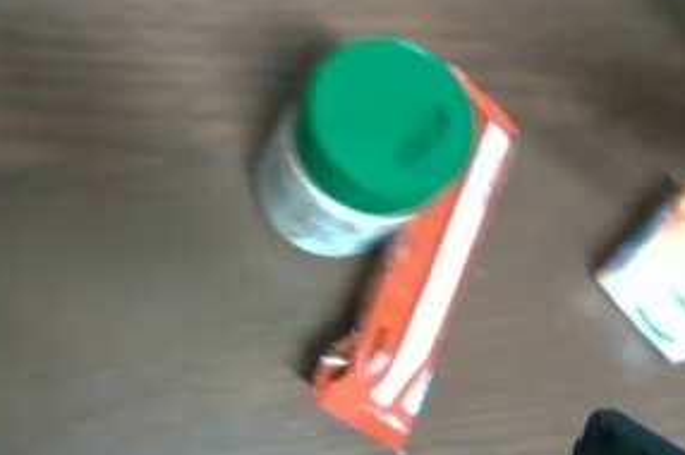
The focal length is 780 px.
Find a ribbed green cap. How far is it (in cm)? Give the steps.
Pixel: (386, 113)
Opposite edges: (307, 88), (463, 166)
Size in pixels = sqrt((463 - 307)**2 + (166 - 88)**2) = 174 px
Actual size ~ 6.4 cm
Distance from the camera = focal length * actual size / size in pixels = 780 * 6.4 / 174 = 28.7 cm
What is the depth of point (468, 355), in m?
0.349
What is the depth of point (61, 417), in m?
0.301
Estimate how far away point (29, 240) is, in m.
0.322
